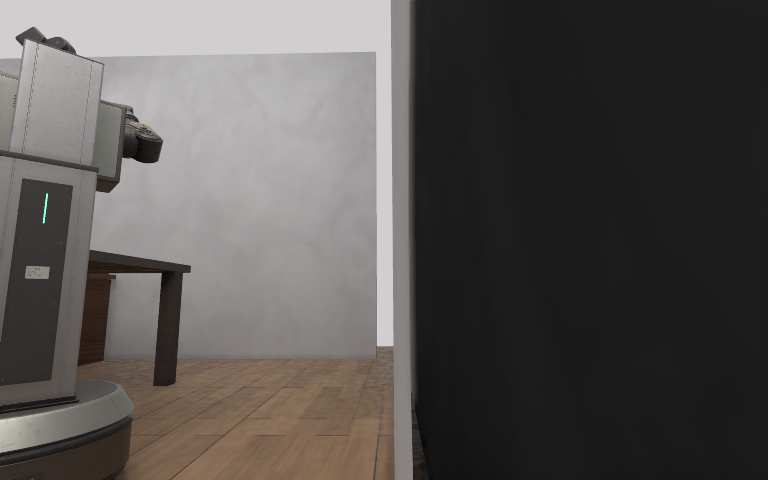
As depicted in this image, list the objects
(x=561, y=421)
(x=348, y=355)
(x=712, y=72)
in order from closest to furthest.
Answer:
(x=712, y=72), (x=561, y=421), (x=348, y=355)

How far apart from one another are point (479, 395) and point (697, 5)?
0.424 meters

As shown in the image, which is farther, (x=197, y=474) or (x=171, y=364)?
(x=171, y=364)

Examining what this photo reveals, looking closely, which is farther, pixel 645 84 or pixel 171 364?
pixel 171 364

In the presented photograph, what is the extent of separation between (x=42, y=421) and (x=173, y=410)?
101.4 centimetres

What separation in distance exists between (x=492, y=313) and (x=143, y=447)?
5.097 feet

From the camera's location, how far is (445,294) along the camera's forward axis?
2.484 ft

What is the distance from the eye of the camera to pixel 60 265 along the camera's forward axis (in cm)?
105.9

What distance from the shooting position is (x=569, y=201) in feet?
0.736

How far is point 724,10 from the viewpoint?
119 mm

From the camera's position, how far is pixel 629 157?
0.549 ft

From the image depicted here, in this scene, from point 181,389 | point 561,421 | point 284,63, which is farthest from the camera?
point 284,63

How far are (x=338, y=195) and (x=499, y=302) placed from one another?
3344mm

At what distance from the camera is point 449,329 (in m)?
0.707

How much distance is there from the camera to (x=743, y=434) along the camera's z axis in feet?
0.373

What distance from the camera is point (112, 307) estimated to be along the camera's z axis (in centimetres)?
353.9

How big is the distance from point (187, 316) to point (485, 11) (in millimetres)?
3725

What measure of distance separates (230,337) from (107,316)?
1.083m

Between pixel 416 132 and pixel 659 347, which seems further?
pixel 416 132

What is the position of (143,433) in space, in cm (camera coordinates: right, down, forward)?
(-95.1, 76.5, 155.8)

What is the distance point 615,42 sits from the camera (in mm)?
177

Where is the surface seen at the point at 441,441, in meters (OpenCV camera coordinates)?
(0.123, 0.429, 0.840)

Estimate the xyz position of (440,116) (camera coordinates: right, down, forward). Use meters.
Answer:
(0.116, -0.255, 0.813)
